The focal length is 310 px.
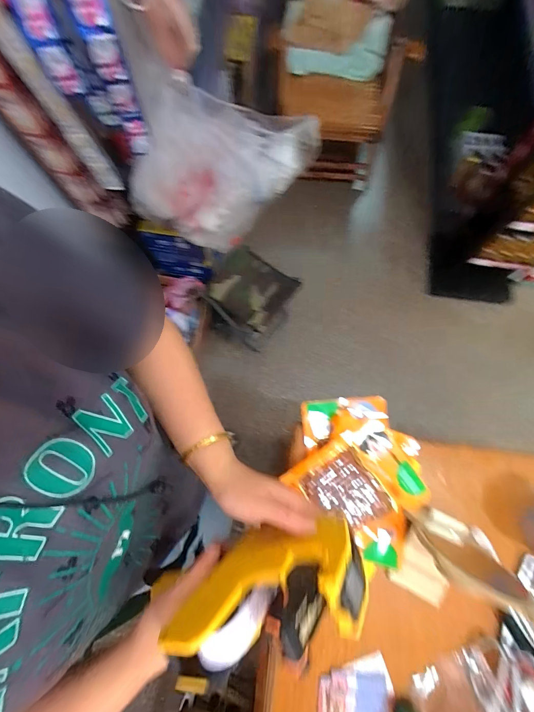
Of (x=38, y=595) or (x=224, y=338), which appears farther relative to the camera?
(x=224, y=338)

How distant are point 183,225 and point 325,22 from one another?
1.14 m

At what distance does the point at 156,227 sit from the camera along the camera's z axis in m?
0.93

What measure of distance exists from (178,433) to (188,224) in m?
0.63

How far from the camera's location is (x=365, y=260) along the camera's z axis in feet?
5.06

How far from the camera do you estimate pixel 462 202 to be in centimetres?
133.9

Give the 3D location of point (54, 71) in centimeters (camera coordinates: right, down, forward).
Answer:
(-33.7, -44.9, 48.6)

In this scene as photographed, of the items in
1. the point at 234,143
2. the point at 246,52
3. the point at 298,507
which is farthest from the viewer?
the point at 246,52

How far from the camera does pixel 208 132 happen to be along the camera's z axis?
1.995 feet

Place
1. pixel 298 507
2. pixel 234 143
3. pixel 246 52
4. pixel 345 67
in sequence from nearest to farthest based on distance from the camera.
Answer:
pixel 298 507, pixel 234 143, pixel 246 52, pixel 345 67

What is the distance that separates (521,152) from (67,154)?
1385 mm

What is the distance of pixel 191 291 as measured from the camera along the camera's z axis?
1.13 metres

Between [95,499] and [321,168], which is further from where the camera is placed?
[321,168]

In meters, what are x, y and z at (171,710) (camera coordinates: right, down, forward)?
(-0.339, 1.250, 1.060)

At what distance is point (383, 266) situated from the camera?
4.997 feet

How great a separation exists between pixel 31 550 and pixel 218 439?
7.10 inches

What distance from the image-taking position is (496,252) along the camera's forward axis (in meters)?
1.18

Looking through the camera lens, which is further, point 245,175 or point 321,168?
point 321,168

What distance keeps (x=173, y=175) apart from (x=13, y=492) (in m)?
0.72

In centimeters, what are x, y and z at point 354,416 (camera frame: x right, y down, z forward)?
(16.4, 11.5, 57.4)

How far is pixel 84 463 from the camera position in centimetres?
21.3

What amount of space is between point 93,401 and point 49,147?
0.72 meters

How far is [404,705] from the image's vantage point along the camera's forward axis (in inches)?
17.62
